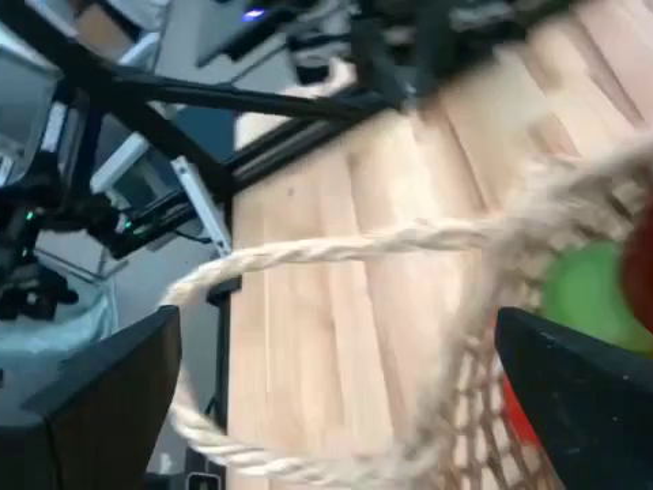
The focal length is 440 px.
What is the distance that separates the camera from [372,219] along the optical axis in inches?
19.99

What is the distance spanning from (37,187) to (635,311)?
0.732 m

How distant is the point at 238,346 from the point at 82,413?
1.574 ft

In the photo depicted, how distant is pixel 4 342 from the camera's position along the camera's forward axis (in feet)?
6.355

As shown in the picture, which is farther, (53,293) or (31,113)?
(31,113)

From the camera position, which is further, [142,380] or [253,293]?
[253,293]

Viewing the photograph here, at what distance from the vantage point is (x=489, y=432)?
29.9 cm

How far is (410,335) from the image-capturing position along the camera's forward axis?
0.417 meters

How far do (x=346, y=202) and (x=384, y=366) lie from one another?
0.211 metres

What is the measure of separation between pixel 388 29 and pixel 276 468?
1.037 feet

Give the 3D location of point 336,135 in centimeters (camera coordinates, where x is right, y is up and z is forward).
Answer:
(1.3, 15.0, 61.1)

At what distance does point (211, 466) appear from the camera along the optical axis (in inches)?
17.72

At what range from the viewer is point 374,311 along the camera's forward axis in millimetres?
451

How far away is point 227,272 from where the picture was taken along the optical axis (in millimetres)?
186

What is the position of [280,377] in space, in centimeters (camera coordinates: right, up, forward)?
(-4.9, -14.2, 47.3)

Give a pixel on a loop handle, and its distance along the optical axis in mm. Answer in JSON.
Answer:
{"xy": [321, 257], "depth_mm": 180}

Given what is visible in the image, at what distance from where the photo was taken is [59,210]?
0.676 m

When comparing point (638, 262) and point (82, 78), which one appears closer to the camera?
point (638, 262)
